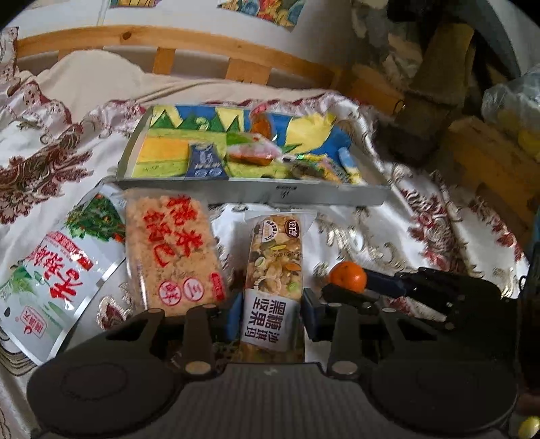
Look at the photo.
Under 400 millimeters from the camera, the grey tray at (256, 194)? yes
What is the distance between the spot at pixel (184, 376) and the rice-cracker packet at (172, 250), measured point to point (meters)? approx. 0.118 meters
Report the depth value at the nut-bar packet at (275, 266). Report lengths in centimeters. approx. 15.2 centimeters
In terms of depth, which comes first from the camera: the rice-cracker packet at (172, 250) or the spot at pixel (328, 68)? the rice-cracker packet at (172, 250)
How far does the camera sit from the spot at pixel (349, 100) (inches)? approx. 19.5 inches
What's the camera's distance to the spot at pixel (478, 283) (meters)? approx. 0.156 meters
